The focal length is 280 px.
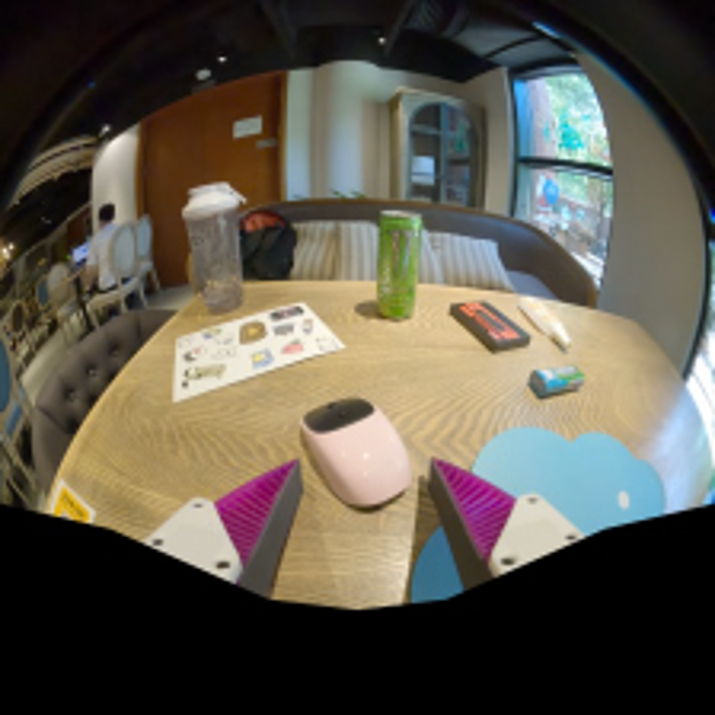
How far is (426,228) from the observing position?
1260 mm

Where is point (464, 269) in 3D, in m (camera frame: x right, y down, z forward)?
(0.438, -0.358, 1.054)

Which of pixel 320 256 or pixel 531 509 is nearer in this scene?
pixel 531 509

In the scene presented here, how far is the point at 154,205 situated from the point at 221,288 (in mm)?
3191

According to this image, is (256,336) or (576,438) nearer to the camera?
(576,438)

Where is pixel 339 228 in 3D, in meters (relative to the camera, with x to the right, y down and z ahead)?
(-0.082, -0.585, 1.177)

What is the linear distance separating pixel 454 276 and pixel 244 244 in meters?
0.958

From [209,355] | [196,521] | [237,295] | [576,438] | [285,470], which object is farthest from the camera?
[237,295]

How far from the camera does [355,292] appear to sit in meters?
0.483

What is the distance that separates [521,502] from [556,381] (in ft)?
0.755

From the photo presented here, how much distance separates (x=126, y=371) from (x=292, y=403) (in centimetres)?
27.4

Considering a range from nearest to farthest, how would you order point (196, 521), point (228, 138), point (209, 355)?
point (196, 521)
point (209, 355)
point (228, 138)

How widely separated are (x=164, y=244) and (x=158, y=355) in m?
3.179

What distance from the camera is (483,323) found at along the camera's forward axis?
362mm

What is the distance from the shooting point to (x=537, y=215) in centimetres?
161.0

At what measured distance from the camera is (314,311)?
42.0cm

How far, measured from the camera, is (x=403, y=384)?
284 mm

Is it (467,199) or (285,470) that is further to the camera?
(467,199)

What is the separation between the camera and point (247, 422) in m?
0.238

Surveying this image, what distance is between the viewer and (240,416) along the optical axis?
0.803 ft

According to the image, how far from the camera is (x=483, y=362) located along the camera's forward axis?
1.036ft

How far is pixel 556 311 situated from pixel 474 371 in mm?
335

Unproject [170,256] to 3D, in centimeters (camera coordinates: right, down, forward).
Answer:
(-218.8, -116.6, 255.6)
